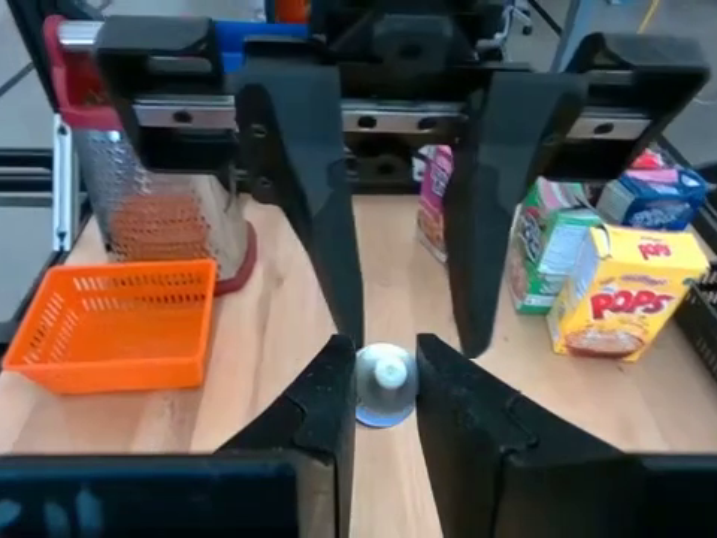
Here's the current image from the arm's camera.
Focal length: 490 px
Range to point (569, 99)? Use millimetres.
139 mm
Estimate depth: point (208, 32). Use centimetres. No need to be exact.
14 cm
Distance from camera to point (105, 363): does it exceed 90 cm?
no
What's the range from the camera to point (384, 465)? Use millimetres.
366 mm
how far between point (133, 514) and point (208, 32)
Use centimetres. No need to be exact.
14 cm
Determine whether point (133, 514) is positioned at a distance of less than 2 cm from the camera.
no
